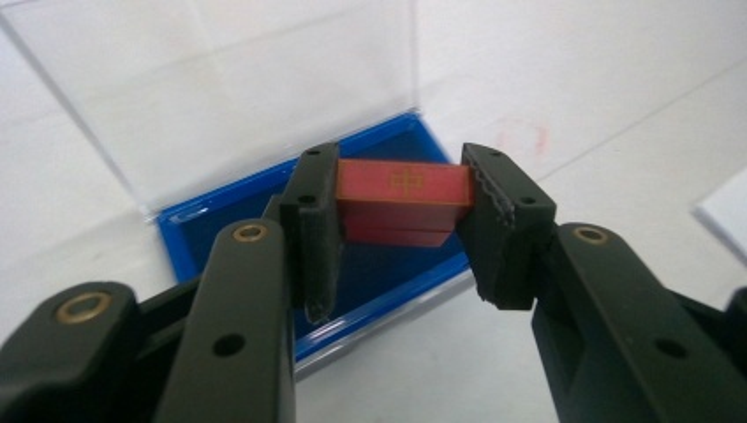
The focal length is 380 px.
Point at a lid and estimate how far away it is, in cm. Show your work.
Location: (201, 85)
Edges: (64, 105), (413, 105)
Apparent span = 413 − 64 = 349 px
True span ≈ 18.9 cm
Depth = focal length × true span ÷ apparent span = 380 × 18.9 ÷ 349 = 20.6 cm
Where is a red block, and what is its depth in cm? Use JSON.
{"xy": [402, 198], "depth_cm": 10.1}
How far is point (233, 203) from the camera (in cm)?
17.2
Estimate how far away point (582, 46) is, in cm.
25.2
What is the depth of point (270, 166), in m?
0.20
